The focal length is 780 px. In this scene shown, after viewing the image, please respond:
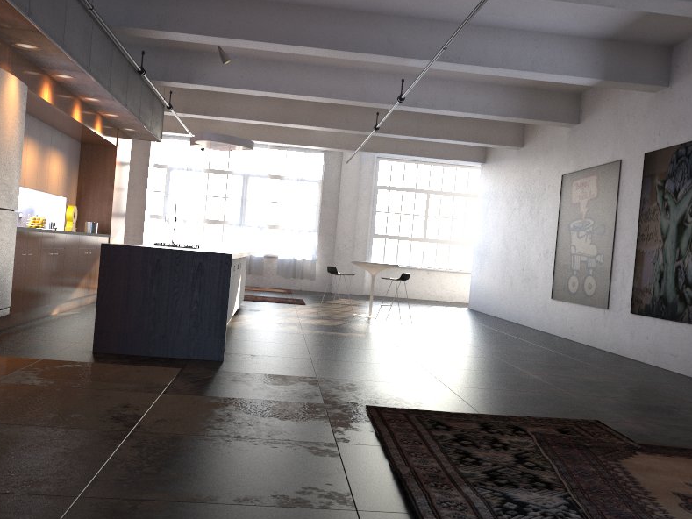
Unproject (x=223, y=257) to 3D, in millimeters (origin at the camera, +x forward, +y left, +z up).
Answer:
(6926, 1092, 19)

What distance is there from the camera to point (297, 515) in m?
3.05

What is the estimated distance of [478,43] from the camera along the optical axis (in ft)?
31.0

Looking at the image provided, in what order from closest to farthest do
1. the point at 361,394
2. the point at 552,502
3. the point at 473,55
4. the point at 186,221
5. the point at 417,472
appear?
the point at 552,502, the point at 417,472, the point at 361,394, the point at 473,55, the point at 186,221

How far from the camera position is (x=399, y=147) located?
1812 cm

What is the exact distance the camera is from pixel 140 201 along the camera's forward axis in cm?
1753

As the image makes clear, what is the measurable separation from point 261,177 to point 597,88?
34.7 feet

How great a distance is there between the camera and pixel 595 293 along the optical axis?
11.3 m

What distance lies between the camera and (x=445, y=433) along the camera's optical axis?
461 centimetres

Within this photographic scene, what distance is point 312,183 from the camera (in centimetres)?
2066

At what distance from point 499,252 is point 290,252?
6.18m

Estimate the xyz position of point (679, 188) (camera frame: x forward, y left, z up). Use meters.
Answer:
(9.21, -3.97, 0.85)

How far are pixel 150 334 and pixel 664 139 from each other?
6.72 metres

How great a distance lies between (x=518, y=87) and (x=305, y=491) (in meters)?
10.3

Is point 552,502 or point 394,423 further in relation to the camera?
point 394,423

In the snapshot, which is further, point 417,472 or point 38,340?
point 38,340

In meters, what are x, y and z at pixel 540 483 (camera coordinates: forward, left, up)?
(3.70, -0.94, -1.08)

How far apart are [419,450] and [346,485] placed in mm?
773

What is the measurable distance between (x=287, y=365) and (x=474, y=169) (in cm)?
1530

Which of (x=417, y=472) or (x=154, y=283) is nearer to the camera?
(x=417, y=472)

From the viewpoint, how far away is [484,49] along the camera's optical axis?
9.47 m

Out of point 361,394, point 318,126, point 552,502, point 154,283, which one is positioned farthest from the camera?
point 318,126

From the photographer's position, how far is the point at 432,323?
1326 cm
